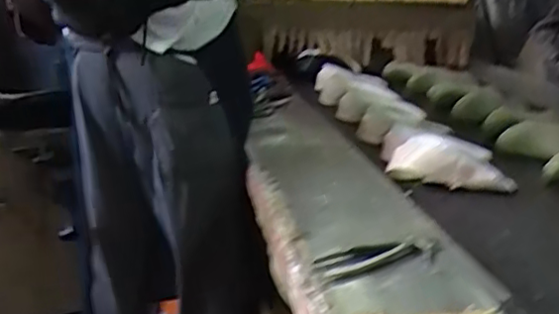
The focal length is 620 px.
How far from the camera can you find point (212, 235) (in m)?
1.418

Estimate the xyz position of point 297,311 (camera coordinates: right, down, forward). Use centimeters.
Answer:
(2.2, 18.9, 76.4)

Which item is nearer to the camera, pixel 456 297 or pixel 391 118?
pixel 456 297

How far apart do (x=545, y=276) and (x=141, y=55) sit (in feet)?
2.613

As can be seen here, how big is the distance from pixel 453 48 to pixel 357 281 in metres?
1.934

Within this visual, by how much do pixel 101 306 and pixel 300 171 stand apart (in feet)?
1.724

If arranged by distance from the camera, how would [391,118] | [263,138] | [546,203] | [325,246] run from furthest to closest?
[391,118] > [263,138] > [546,203] > [325,246]

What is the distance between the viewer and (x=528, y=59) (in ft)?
8.611

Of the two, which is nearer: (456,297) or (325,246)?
(456,297)

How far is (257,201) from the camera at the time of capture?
3.777ft

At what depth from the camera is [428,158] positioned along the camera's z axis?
1205 mm

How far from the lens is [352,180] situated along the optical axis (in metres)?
1.135

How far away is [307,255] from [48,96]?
0.813 metres

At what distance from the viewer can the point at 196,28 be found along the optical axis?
120.7 centimetres

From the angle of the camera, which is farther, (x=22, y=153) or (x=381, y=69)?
(x=381, y=69)

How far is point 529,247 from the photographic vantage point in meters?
1.016

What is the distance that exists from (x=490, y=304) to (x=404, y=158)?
1.771ft

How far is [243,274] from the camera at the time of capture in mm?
1571

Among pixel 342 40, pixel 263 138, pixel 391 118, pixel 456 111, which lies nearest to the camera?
pixel 263 138

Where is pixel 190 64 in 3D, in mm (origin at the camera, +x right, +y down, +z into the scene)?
(-164, -170, 1150)

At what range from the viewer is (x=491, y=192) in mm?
1237

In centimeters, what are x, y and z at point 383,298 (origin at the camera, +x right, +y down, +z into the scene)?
(12.4, 17.0, 74.9)

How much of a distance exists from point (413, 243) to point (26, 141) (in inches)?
40.38
